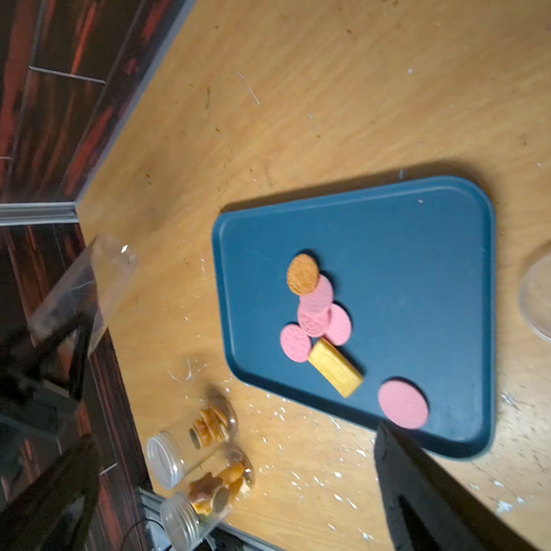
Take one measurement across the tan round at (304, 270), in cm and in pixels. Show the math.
Real span: about 4.2 cm
Edges: (296, 294), (309, 256)
Span in pixels = sqrt((309 - 296)^2 + (294 - 256)^2) = 40 px
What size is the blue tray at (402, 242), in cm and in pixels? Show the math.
Real span: about 30.4 cm
Edges: (221, 320), (494, 317)
Span in pixels = sqrt((494 - 221)^2 + (320 - 317)^2) = 273 px
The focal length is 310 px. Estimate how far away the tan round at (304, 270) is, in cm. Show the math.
Distance from the camera = focal length * real span / span in pixels = 310 * 4.2 / 40 = 32.5 cm
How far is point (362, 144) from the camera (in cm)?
28.0
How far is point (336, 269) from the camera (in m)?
0.315
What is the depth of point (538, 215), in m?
0.207
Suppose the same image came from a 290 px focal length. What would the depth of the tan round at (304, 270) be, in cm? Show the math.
Distance from the camera = focal length * real span / span in pixels = 290 * 4.2 / 40 = 30.4 cm
